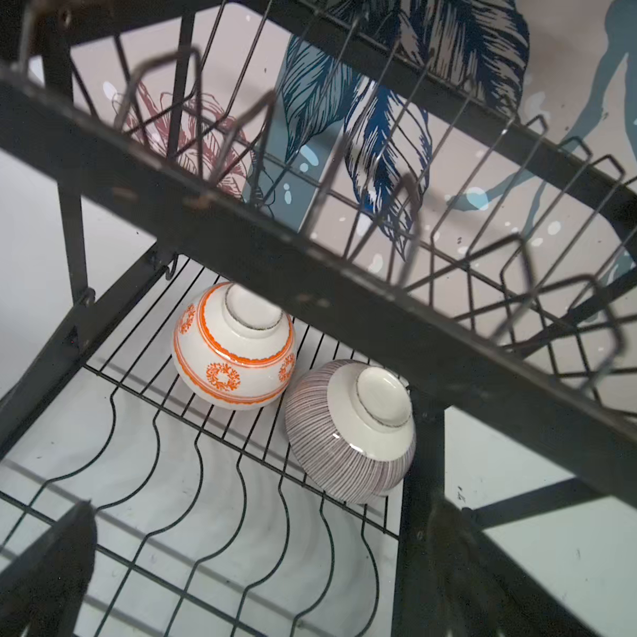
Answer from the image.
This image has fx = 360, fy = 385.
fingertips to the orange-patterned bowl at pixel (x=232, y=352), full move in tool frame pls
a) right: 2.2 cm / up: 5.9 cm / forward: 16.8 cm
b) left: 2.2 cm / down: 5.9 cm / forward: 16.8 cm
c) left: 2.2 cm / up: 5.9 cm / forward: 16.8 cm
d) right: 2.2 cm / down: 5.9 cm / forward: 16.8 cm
b
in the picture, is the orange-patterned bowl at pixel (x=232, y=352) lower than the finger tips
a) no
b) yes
a
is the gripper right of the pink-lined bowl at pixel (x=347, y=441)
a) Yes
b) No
b
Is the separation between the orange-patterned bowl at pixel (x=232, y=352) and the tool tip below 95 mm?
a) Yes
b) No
b
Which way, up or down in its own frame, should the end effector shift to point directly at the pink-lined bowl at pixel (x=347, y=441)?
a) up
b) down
b
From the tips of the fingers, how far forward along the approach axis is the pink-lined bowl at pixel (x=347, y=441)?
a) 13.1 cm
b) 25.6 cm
a
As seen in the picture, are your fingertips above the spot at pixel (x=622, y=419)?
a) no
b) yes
a
